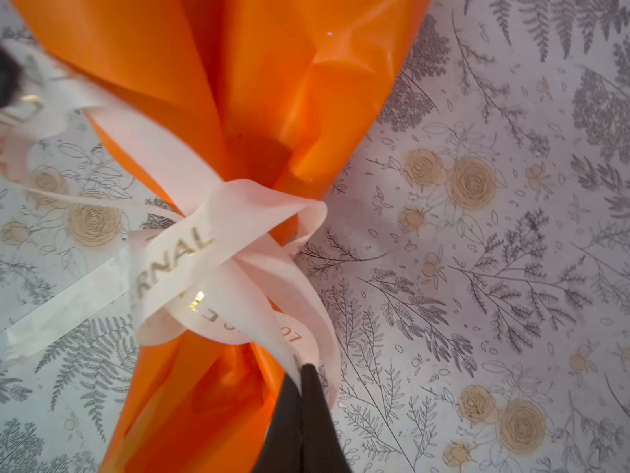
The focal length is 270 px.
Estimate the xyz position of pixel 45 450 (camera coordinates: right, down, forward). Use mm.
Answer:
(-196, 145, 185)

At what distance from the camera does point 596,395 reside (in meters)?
0.225

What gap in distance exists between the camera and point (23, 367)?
0.183 metres

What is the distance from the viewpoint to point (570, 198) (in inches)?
8.78

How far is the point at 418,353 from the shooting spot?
21.1 centimetres

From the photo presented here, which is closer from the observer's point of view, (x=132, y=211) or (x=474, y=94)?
(x=132, y=211)

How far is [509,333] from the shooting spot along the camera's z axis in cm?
21.8

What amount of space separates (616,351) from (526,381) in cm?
7.8

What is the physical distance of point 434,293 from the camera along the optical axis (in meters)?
0.212

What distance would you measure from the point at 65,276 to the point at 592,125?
424mm

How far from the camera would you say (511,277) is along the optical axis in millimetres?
218

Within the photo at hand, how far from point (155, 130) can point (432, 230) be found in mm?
196

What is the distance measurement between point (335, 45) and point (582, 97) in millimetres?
228

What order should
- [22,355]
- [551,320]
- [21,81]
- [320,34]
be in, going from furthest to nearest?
[551,320] > [22,355] > [320,34] > [21,81]

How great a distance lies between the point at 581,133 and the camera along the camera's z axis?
224 mm

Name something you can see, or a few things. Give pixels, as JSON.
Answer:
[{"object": "knot", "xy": [223, 229]}]

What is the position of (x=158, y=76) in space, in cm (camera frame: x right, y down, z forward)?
(-5.1, -4.9, 8.3)

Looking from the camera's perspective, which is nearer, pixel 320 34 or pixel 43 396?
pixel 320 34
